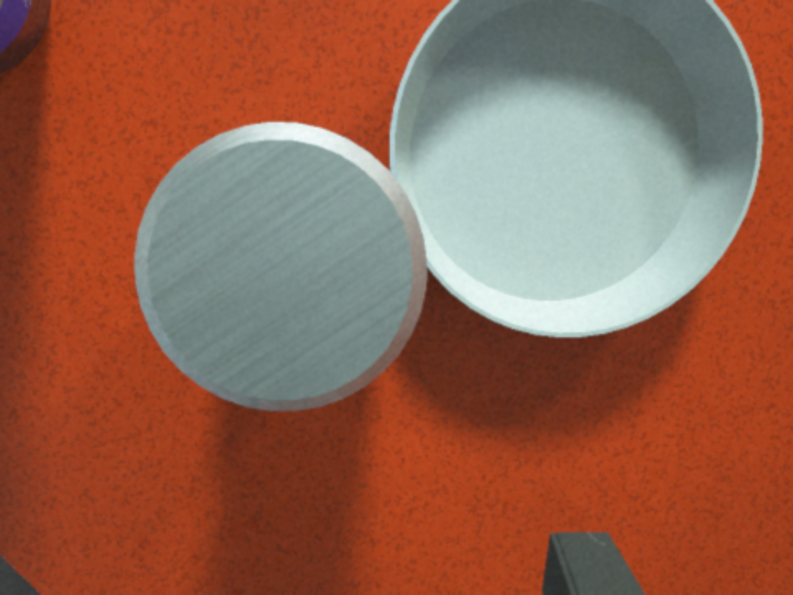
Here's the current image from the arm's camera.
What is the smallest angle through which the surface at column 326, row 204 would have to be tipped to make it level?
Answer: 0 deg
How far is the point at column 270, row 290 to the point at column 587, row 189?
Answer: 16.8 cm
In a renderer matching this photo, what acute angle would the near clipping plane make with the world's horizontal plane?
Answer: 11 deg
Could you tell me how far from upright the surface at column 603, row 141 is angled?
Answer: 90 deg
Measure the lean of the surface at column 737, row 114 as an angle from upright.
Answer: 13 deg
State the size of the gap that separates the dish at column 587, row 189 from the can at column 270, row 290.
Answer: 0.4 cm
